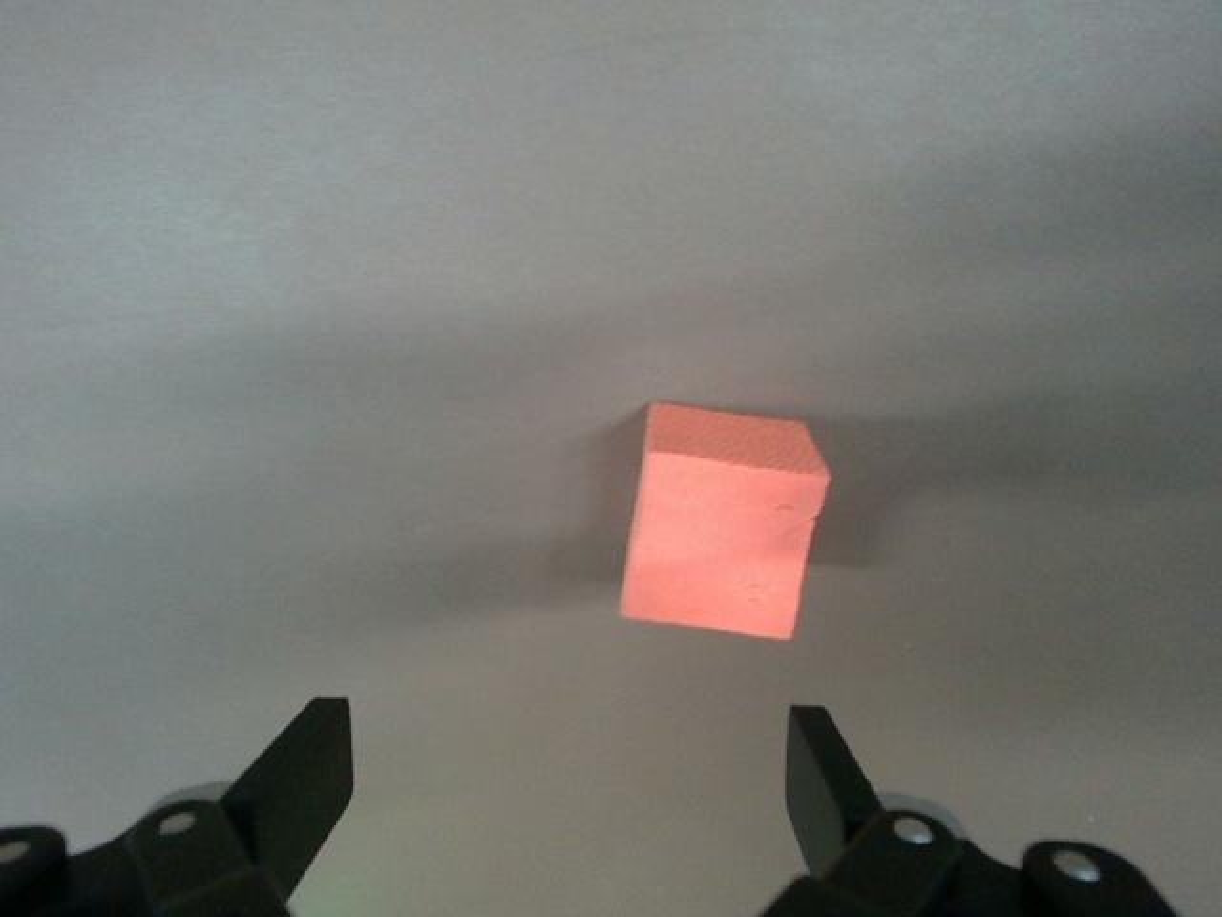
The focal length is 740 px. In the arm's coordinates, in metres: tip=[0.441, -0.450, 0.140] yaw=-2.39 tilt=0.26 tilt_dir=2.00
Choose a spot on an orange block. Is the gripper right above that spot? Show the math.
Orange block: pixel (722, 516)
Where the gripper would land: (620, 503)
Gap right in the image ≈ 0.038 m
Gap up in the image ≈ 0.020 m
Image right, in the arm's axes = (cos(yaw), sin(yaw)) = (cos(-2.39), sin(-2.39)) = (-0.731, -0.683)
Image up, in the arm's axes = (-sin(yaw), cos(yaw)) = (0.683, -0.731)
Move = gap right × image right + gap up × image up = 0.038 × (-0.731, -0.683) + 0.020 × (0.683, -0.731) = (-0.014, -0.041) m
Target = tip + move = (0.441, -0.450) + (-0.014, -0.041) = (0.427, -0.491) m
Length of the move = √((-0.014)² + (-0.041)²) = 0.043 m
Lined up (within 0.02 m)? 0.043 ≥ 0.02, so no
